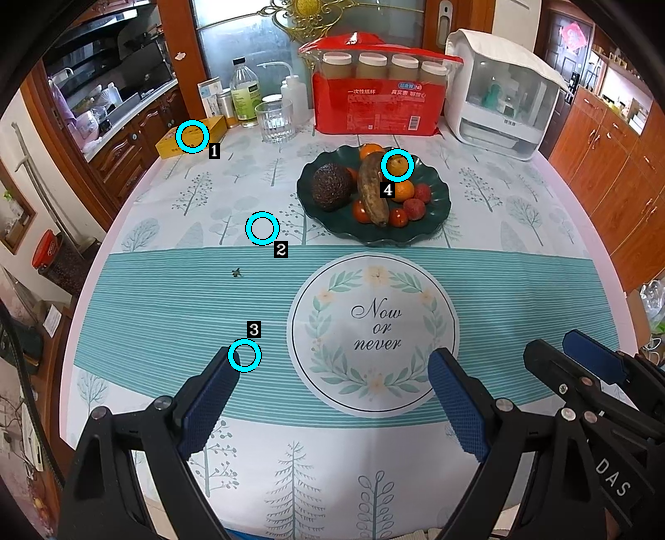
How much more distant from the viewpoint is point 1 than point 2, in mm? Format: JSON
{"estimate_mm": 118}

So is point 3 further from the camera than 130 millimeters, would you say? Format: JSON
{"estimate": true}

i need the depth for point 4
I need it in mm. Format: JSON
{"estimate_mm": 372}

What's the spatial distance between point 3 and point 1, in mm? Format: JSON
{"estimate_mm": 548}

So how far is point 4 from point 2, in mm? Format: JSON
{"estimate_mm": 236}

